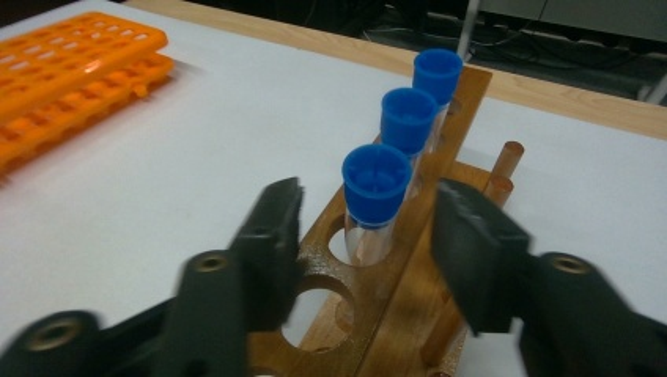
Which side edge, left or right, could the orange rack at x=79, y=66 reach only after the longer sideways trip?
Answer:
right
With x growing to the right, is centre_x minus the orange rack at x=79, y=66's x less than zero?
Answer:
no
